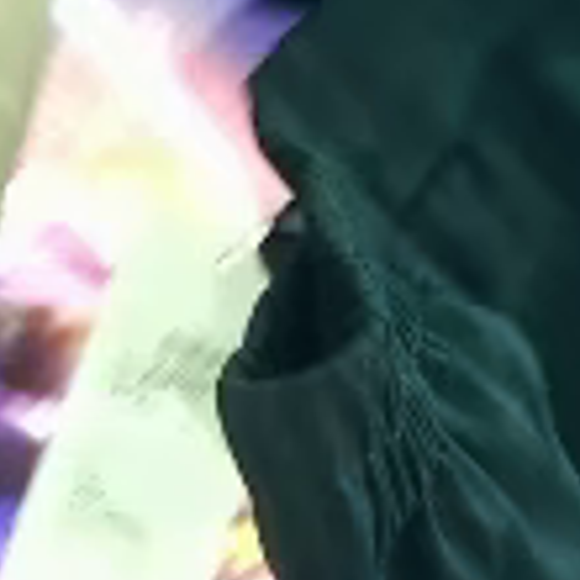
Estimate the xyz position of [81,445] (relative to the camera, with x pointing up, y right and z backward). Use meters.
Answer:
(-0.038, -0.051, -0.311)

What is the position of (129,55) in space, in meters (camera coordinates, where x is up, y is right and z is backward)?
(0.061, -0.042, -0.337)

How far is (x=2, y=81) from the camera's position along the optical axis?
0.911 ft

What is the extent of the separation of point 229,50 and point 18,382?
0.11 meters

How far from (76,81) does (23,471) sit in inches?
3.92

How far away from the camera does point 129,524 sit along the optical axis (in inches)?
12.30

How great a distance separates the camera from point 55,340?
12.34 inches

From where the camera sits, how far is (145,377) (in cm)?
32.3

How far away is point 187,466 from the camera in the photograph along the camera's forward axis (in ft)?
1.06

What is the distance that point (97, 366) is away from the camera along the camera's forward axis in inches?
12.49

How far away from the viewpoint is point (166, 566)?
31.4 cm

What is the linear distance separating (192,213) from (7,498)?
0.294 ft

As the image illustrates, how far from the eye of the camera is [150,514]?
315 mm

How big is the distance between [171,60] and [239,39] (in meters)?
0.02

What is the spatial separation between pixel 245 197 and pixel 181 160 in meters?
0.02

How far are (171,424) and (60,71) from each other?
0.305ft

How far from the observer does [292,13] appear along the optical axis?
364 mm

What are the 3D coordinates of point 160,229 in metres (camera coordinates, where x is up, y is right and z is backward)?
(0.016, -0.033, -0.333)
